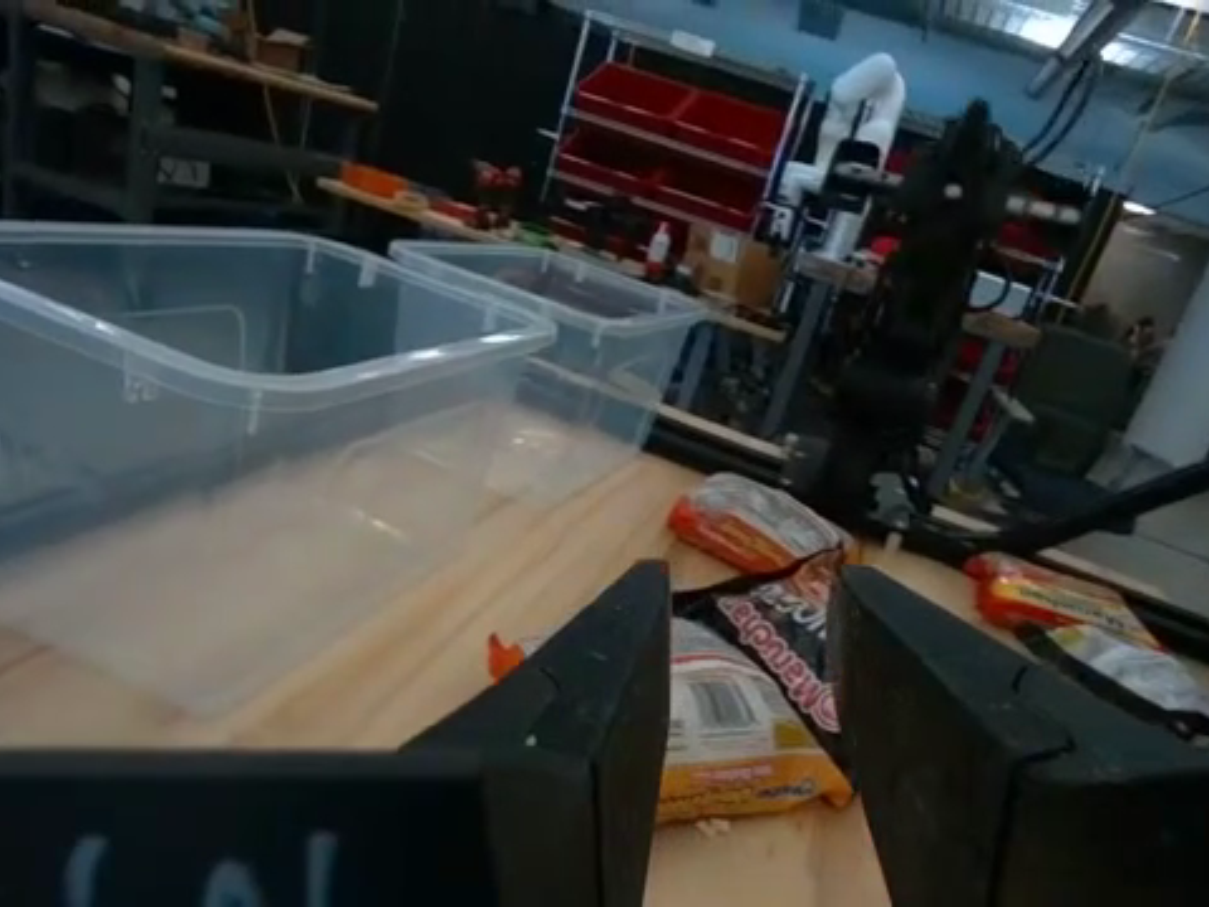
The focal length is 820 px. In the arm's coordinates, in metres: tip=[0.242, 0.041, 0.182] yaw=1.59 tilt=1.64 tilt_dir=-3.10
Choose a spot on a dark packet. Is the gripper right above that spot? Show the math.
Dark packet: pixel (794, 641)
Going straight down, the gripper lands: below the picture
Offset right in the picture ≈ 0.090 m
Offset up in the picture ≈ 0.279 m
Picture right, in the arm's axes = (cos(yaw), sin(yaw)) = (cos(1.59), sin(1.59)) = (-0.019, 1.000)
Picture up, in the arm's axes = (-sin(yaw), cos(yaw)) = (-1.000, -0.019)
Move = offset right · picture right + offset up · picture up = 0.090 · (-0.019, 1.000) + 0.279 · (-1.000, -0.019) = (-0.281, 0.085) m
New position = tip + move = (0.242, 0.041) + (-0.281, 0.085) = (-0.039, 0.126) m
Distance to move = √((-0.281)² + 0.085²) = 0.294 m
Lined up (within 0.02 m)? 0.294 ≥ 0.02, so no
